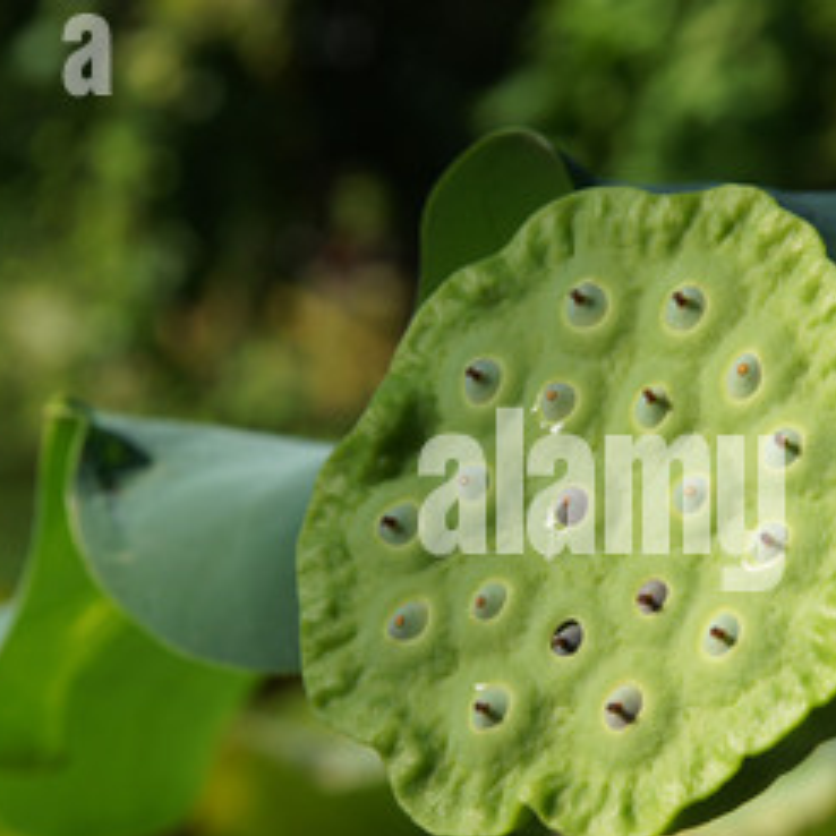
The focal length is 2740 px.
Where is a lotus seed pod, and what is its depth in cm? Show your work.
Location: (572, 562)
Opposite edges: (429, 827), (803, 222)
Apparent span = √((803 - 429)² + (827 - 222)²) = 711 px
True span ≈ 10.0 cm
Distance = focal length · true span / apparent span = 2740 · 10.0 / 711 = 38.5 cm
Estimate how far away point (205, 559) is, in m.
0.49
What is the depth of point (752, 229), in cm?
38.5
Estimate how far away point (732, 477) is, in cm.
37.9
